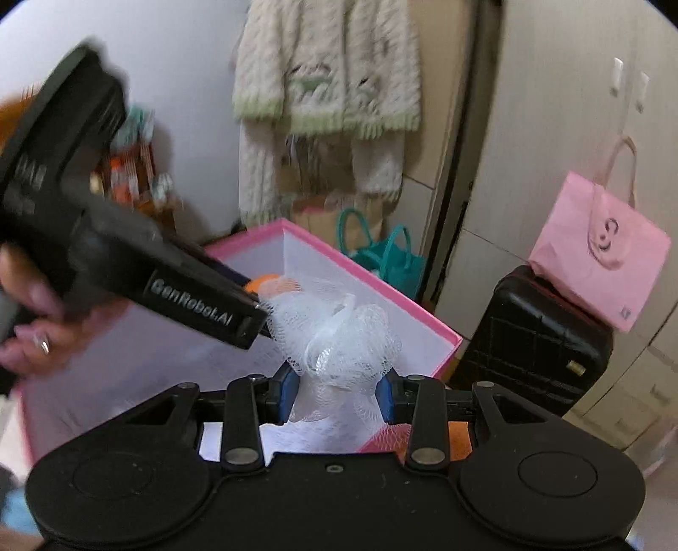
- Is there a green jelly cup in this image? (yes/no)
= no
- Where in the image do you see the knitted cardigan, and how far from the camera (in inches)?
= (326, 85), 27.2 inches
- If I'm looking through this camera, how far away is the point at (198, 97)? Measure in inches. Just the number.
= 41.2
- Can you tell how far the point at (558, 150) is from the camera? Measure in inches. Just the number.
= 22.7
